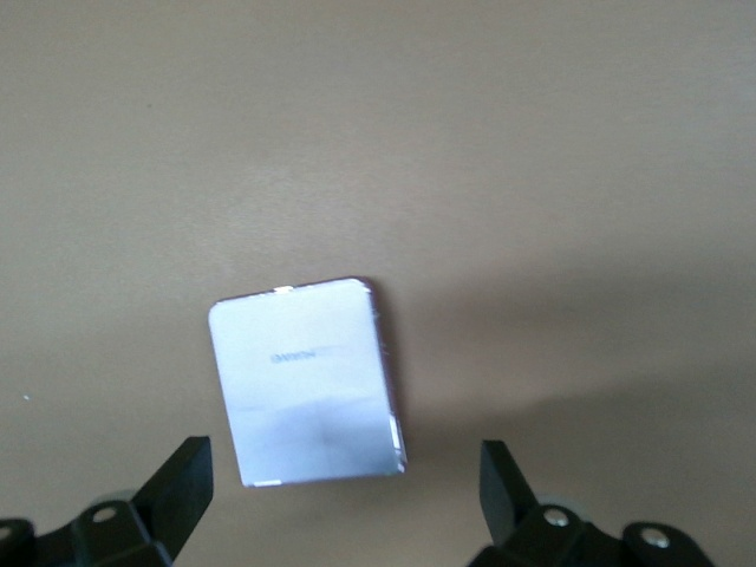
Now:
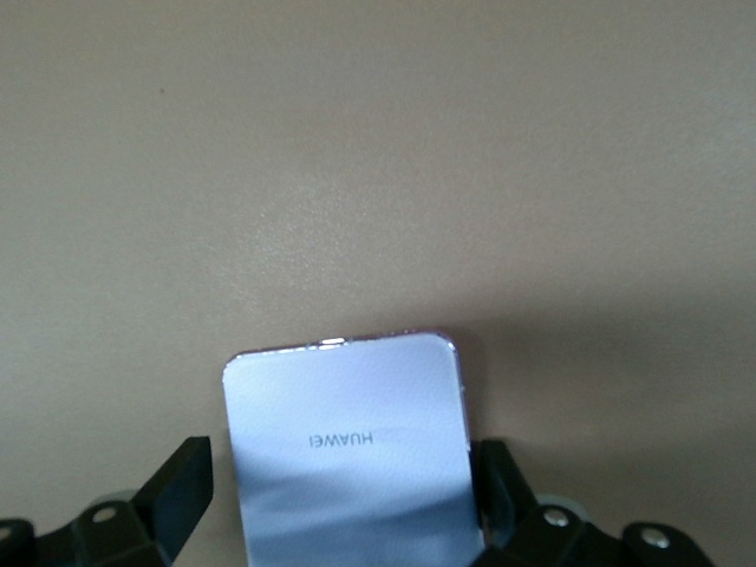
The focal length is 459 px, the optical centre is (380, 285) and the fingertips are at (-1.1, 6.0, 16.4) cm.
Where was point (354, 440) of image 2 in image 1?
[302, 357]
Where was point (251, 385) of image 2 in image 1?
[228, 323]
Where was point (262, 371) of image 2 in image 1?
[236, 312]
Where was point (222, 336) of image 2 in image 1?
[207, 290]
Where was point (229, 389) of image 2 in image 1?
[213, 326]
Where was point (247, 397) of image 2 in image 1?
[226, 331]
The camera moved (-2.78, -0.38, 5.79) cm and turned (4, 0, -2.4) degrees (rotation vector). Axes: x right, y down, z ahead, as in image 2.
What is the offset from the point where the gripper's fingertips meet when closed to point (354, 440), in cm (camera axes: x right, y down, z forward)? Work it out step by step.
Same point in image 1: (302, 357)
Lens distortion: small
Corrected for the turn = (302, 357) rotated by (-4, 0, 2.4) degrees = (297, 387)
Parallax in x = 297 - 354 = -57 px
Pixels from centre = 297 - 380 = -83 px
Depth = (focal length × move right - pixels from centre × move ahead) / parallax = (459 × (-2.78) - (-83) × 5.79) / (-57) = (-1276.02 - (-480.57)) / (-57) = -795.45 / (-57) = 14.0 cm
Right of the camera = (x - centre x) × depth / focal length = (354 - 380) × 14.0 / 459 = -0.8 cm
Down from the camera = (y - centre y) × depth / focal length = (440 - 285) × 14.0 / 459 = 4.7 cm
Offset = (right, down, depth) - fingertips = (-0.8, 4.7, 14.0) - (-1.1, 6.0, 16.4) = (0.3, -1.3, -2.4) cm
Between the fingers? maybe
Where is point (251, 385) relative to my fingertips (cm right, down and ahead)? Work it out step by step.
Same point in image 1: (228, 323)
Lens distortion: small
Corrected for the turn = (228, 323) rotated by (-4, 0, 2.4) degrees = (225, 349)
Parallax in y = 349 - 385 = -36 px
Pixels from centre = 349 - 285 = 64 px
Depth = (focal length × move down - pixels from centre × move ahead) / parallax = (459 × (-0.38) - 64 × 5.79) / (-36) = (-174.42 - 370.56) / (-36) = -544.98 / (-36) = 15.1 cm
Right of the camera = (x - centre x) × depth / focal length = (251 - 380) × 15.1 / 459 = -4.2 cm
Down from the camera = (y - centre y) × depth / focal length = (385 - 285) × 15.1 / 459 = 3.3 cm
Offset = (right, down, depth) - fingertips = (-4.2, 3.3, 15.1) - (-1.1, 6.0, 16.4) = (-3.1, -2.7, -1.3) cm
Between the fingers? no
